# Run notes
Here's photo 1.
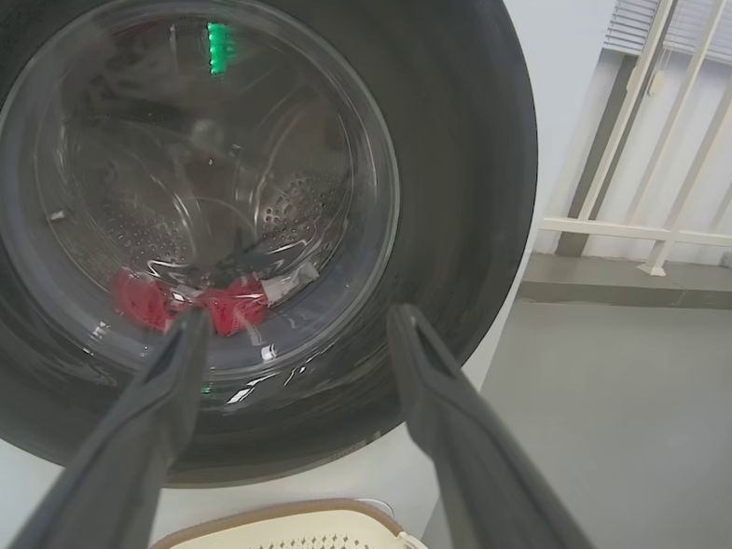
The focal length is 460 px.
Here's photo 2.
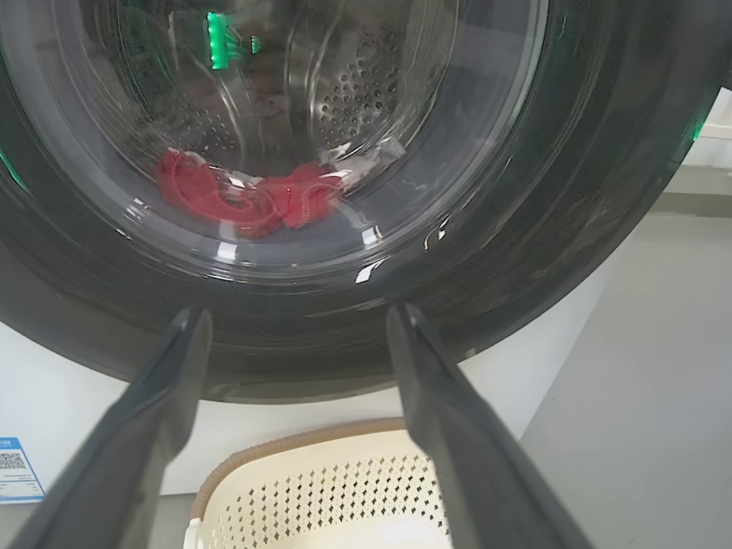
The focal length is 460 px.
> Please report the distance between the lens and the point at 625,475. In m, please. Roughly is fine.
0.64
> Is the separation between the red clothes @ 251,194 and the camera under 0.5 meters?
yep
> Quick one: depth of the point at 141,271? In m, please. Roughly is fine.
0.30
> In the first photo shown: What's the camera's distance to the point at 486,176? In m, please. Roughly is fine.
0.34
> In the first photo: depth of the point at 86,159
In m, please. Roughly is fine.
0.35
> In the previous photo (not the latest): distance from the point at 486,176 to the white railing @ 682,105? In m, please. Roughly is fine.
1.61
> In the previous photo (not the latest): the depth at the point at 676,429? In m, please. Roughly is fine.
1.08
